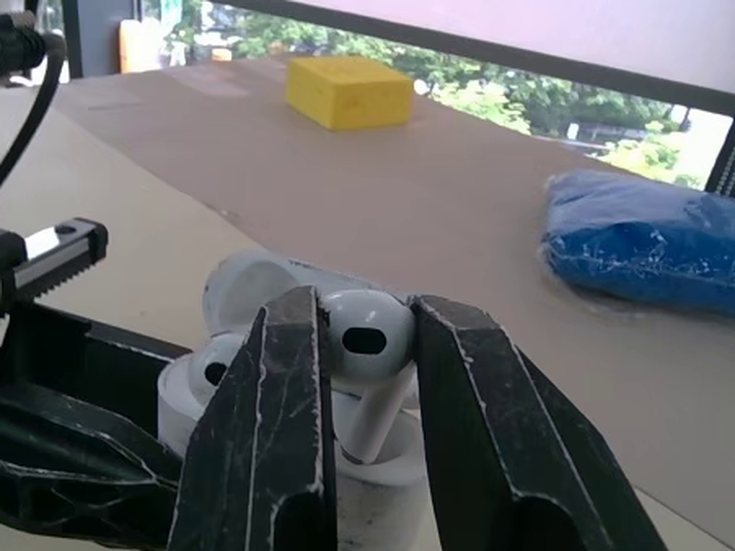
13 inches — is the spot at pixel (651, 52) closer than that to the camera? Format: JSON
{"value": false}
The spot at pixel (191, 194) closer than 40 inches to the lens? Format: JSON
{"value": true}
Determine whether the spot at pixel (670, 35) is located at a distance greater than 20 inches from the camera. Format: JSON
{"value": true}
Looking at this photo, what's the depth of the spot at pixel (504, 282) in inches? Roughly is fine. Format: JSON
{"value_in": 16}
